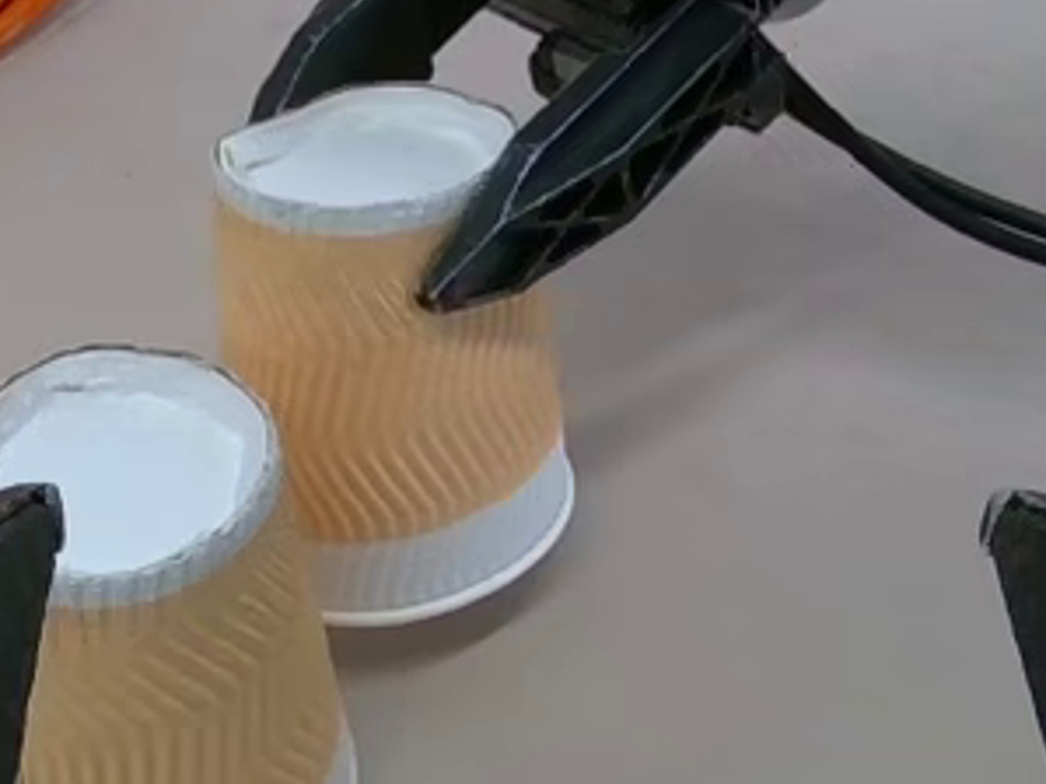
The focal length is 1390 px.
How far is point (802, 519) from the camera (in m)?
0.302
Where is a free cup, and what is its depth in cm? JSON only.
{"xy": [162, 656], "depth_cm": 19.6}
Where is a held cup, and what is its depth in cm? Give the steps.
Position in the image: (386, 393)
Edges: (337, 93), (440, 615)
Size in the image = √((440 − 337)² + (615 − 93)²) = 532 px
Actual size ≈ 9.9 cm
Depth = focal length × actual size / size in the image = 1390 × 9.9 / 532 = 25.9 cm
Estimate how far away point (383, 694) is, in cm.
26.9
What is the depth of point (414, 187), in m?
0.227
